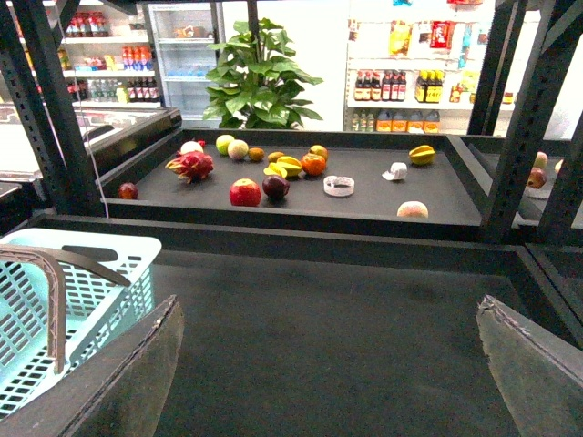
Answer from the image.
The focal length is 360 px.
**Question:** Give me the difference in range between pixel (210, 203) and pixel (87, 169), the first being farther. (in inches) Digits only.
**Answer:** 7.8

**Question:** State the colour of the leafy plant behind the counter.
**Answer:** The leafy plant is green.

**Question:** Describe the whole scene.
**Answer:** A simulated shop shows a dark display counter with assorted fruit and a few other small items scattered on its upper level, while the lower level in front is mostly empty. A perforated shopping basket sits at the left, and shelves of bottles and packaged goods and a leafy green plant are in the background. Two dark gripper fingers reach in from the bottom corners.

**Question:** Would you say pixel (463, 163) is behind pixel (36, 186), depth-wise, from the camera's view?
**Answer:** Yep.

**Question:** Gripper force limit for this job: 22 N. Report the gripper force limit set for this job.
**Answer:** The gripper force limit is 22 N.

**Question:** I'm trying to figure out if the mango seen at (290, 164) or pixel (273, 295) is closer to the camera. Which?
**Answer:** pixel (273, 295)

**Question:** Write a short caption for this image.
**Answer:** Robot gripper facing a shop fruit display

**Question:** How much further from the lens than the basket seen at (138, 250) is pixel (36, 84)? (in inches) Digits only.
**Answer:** 8.7

